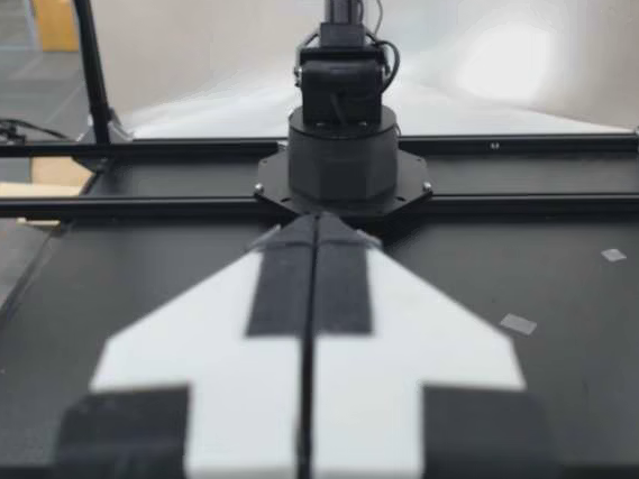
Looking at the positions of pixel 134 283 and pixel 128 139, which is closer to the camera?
pixel 134 283

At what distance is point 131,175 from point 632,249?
60.5cm

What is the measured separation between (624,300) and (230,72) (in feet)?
1.890

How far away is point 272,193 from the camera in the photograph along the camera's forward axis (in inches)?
30.96

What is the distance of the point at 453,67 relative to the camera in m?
0.968

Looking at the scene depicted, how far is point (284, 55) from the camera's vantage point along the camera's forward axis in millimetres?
963

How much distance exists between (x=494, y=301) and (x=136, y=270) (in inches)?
13.93

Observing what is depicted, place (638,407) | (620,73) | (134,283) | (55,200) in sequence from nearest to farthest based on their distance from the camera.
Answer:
(638,407)
(134,283)
(55,200)
(620,73)

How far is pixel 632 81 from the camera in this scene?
3.171ft

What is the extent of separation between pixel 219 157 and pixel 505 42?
41.1 centimetres

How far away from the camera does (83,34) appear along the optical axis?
878 mm

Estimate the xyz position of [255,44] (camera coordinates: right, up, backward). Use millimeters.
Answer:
(-85, 260, -949)

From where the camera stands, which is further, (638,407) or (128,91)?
(128,91)

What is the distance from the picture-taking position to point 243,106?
0.990 metres

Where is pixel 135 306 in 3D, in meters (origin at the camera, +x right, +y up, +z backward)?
(-0.172, -0.063, -0.667)

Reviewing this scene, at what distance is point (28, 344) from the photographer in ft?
2.023

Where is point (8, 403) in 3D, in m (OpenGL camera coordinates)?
(-0.242, -0.128, -0.552)

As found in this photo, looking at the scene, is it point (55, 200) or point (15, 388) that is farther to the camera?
point (55, 200)

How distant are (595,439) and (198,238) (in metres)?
0.450

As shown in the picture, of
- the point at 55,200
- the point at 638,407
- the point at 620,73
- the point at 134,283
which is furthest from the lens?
the point at 620,73

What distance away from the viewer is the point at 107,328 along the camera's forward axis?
2.088 feet

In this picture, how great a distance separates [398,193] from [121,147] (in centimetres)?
40.7

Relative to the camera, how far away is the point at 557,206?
0.819m
